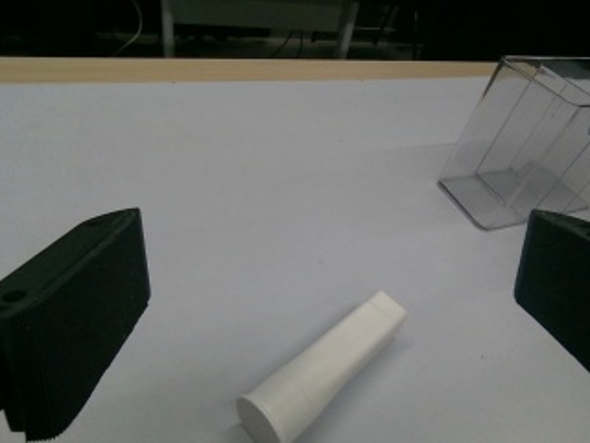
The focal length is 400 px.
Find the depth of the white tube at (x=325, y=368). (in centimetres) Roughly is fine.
Somewhere near 17 cm.
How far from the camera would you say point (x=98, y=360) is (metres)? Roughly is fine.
Point (x=98, y=360) sits about 0.07 m away.
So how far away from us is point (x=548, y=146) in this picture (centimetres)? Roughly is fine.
Roughly 25 cm.
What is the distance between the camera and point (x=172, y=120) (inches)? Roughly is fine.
Looks like 13 in.
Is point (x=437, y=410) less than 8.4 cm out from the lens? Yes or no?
No
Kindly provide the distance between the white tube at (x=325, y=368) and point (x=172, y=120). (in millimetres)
approx 238 mm
